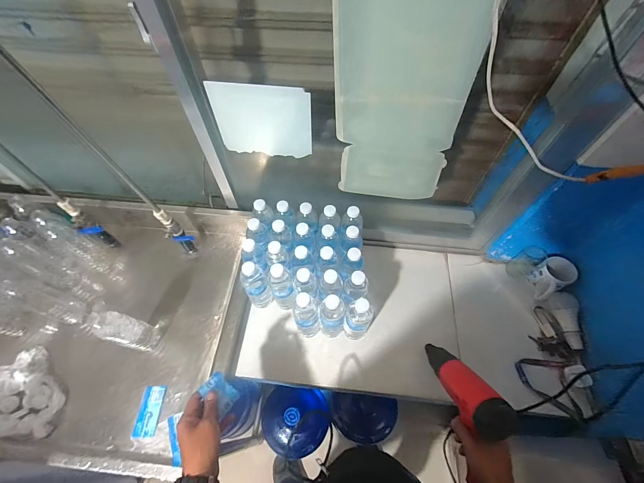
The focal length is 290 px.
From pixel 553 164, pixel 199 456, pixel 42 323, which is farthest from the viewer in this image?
pixel 42 323

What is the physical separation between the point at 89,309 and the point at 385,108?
933mm

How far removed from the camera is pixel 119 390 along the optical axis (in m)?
0.711

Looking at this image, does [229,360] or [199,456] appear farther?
[229,360]

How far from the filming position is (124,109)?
3.165 ft

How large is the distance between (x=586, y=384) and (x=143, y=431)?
107.1 cm

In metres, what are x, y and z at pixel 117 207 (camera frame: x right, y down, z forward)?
(-0.614, -0.101, 0.883)

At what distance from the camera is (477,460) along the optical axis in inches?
20.31

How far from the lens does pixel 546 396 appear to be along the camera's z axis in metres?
0.739

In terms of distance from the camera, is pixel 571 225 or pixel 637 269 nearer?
pixel 637 269

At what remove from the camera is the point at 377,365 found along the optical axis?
759 millimetres

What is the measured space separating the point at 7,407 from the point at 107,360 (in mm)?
212

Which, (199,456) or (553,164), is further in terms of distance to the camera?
(553,164)

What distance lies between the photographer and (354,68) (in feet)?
1.645

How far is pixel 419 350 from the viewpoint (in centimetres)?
78.1

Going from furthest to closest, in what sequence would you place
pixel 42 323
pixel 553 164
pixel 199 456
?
pixel 42 323 → pixel 553 164 → pixel 199 456

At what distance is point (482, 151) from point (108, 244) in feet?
3.972

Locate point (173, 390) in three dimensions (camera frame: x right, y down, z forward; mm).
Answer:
(-361, 361, 715)

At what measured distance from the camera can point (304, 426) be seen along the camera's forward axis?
113.1cm

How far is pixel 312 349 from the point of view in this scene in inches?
31.43

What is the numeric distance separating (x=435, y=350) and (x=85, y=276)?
103.1cm

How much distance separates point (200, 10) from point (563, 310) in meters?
1.222

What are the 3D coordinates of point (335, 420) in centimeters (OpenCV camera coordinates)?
(5.3, 69.9, 115.0)
